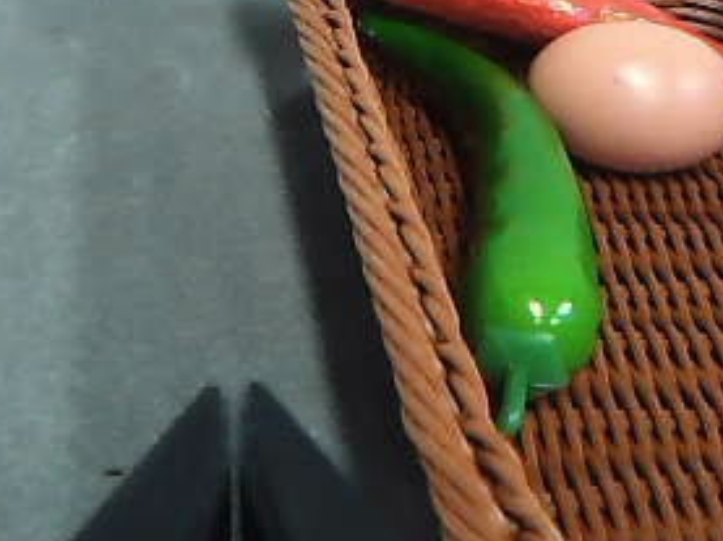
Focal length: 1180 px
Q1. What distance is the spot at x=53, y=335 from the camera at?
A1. It's 297 mm away.

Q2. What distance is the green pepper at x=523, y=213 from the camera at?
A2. It's 288 mm away.

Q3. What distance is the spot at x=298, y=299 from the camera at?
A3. It's 319 mm away.

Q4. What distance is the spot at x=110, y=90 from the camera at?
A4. It's 388 mm away.

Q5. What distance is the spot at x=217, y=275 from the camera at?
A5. It's 323 mm away.

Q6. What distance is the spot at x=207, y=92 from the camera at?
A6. It's 395 mm away.

